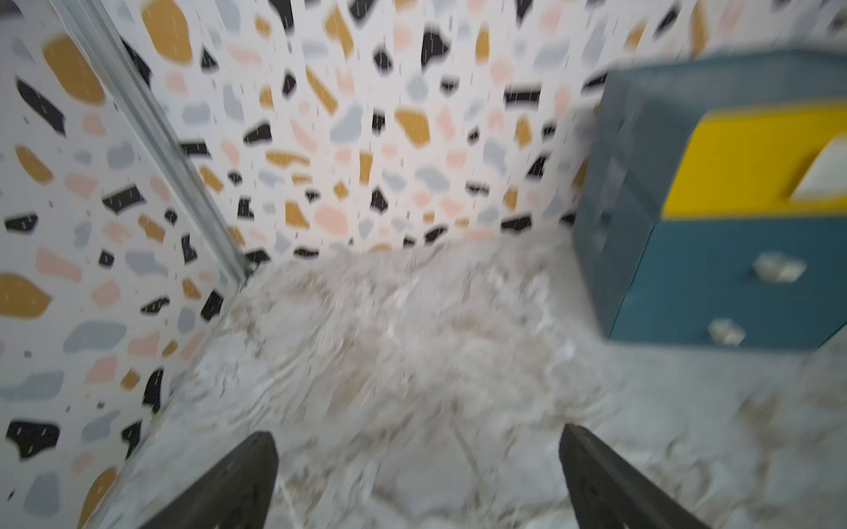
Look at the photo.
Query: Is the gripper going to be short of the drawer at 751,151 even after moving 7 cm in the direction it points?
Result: yes
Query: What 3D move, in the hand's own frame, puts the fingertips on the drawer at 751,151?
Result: Go 232 mm to the right, 67 mm up and 158 mm forward.
